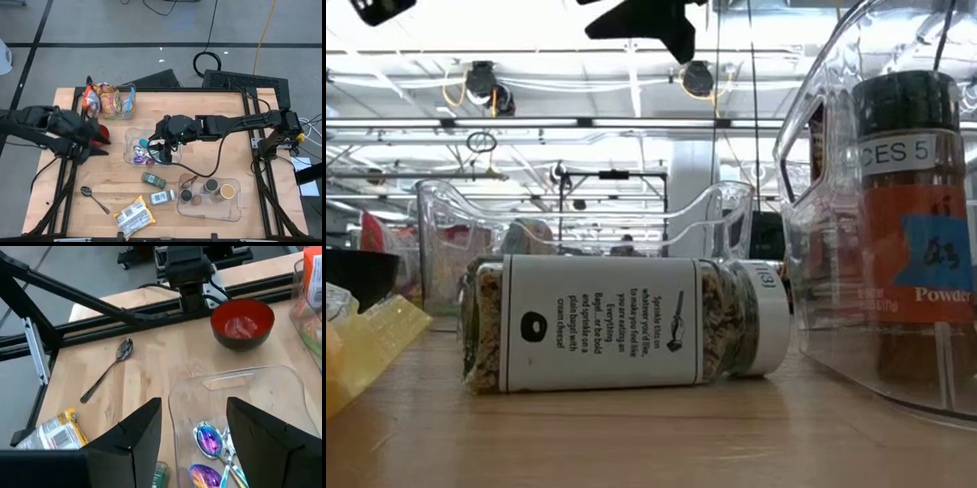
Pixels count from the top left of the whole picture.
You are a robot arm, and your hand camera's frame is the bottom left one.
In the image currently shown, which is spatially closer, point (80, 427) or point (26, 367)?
point (80, 427)

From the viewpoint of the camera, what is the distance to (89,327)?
574mm

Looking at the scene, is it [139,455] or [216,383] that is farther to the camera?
[216,383]

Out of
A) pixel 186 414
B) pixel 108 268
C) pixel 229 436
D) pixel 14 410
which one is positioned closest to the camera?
pixel 229 436

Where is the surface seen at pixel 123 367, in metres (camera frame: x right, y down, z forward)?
(-0.082, 0.001, 0.481)

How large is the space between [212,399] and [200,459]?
0.10 m

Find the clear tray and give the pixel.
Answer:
[251, 391]

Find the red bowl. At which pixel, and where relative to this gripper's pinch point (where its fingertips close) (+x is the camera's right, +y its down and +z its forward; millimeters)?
[242,322], offset (145, -106, 314)

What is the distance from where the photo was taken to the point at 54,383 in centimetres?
50.2

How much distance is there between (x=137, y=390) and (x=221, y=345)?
0.644 ft

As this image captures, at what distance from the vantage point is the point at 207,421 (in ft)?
1.19

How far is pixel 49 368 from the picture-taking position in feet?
1.75

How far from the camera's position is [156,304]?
55.3 centimetres

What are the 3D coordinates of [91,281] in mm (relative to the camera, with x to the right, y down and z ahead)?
(-752, -923, 2402)

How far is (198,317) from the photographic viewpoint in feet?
1.68

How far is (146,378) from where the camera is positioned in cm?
44.8

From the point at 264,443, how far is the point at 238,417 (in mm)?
21

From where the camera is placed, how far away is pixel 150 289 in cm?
63.4

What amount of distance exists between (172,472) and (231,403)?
0.27 m
